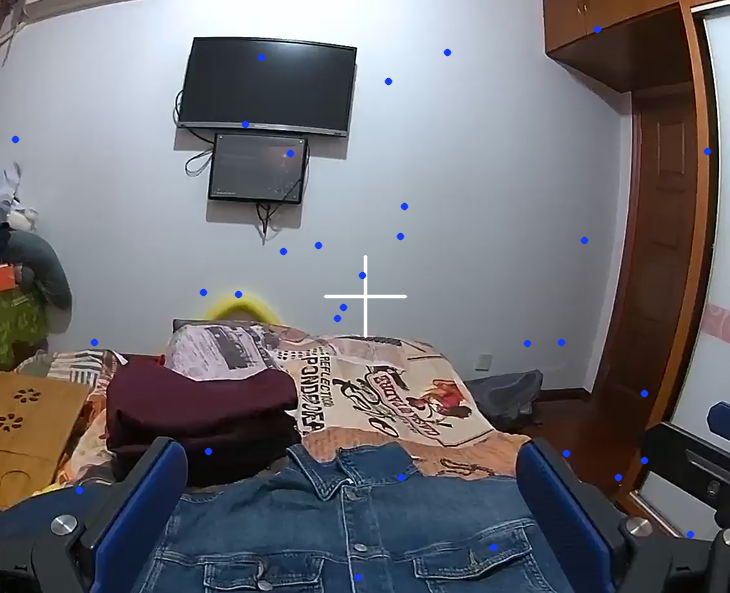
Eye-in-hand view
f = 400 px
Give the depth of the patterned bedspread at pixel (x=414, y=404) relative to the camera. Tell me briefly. About 90.2cm from the camera.
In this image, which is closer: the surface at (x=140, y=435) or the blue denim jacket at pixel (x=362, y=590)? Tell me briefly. I'd say the blue denim jacket at pixel (x=362, y=590).
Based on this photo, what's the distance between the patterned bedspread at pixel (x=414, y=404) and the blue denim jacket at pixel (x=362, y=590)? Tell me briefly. Looks like 60.8cm.
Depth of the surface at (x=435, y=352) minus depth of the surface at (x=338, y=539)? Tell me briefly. Roughly 76.8cm farther from the camera.
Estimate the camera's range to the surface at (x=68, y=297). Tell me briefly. 143.1cm or so.
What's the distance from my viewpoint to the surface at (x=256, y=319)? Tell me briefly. Somewhere near 171.6cm.
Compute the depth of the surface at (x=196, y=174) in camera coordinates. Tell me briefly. Maybe 153.4cm.
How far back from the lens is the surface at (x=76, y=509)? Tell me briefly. Approximately 34.4cm.
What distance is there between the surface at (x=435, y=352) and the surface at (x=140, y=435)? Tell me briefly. Around 89.7cm.
